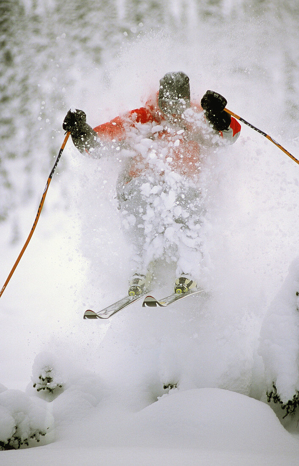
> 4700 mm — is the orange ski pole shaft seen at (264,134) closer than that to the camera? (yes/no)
yes
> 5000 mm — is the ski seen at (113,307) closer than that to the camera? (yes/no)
yes
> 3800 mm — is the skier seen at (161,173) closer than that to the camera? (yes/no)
yes
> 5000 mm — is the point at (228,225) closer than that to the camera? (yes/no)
yes
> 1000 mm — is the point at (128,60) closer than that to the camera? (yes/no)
no
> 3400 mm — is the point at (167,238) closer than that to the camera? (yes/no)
yes
